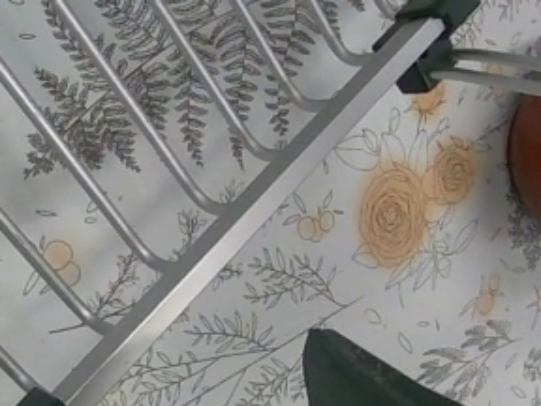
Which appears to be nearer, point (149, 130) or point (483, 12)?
point (149, 130)

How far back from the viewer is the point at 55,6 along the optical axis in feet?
0.733

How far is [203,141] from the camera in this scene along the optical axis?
0.863ft

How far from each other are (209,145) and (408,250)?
11.3 cm

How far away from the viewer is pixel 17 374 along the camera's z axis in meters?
0.214

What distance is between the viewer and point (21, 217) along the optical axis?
0.221 metres

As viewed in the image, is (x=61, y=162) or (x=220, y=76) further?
(x=220, y=76)

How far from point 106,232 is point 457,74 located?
0.399 ft

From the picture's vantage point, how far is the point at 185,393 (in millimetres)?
262

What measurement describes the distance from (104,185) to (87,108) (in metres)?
0.025

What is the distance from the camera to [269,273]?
0.284 meters

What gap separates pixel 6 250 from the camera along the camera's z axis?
218 mm

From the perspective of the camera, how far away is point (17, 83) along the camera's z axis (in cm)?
21.0

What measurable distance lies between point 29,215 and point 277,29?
0.118 metres

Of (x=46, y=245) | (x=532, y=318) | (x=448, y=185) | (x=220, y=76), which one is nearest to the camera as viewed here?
(x=46, y=245)

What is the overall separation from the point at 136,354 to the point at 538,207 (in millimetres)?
238

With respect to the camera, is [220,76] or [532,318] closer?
[220,76]

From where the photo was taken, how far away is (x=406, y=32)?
23.0cm

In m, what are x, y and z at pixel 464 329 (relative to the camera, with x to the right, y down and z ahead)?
(0.089, 0.060, 0.360)

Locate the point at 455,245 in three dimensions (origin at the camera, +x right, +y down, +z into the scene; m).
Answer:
(0.082, 0.020, 0.351)

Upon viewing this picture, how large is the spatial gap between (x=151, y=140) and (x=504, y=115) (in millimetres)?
194

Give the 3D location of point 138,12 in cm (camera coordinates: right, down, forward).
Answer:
(-4.4, -6.3, 24.4)

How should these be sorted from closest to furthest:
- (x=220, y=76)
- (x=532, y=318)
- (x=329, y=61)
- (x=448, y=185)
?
(x=220, y=76) < (x=329, y=61) < (x=448, y=185) < (x=532, y=318)
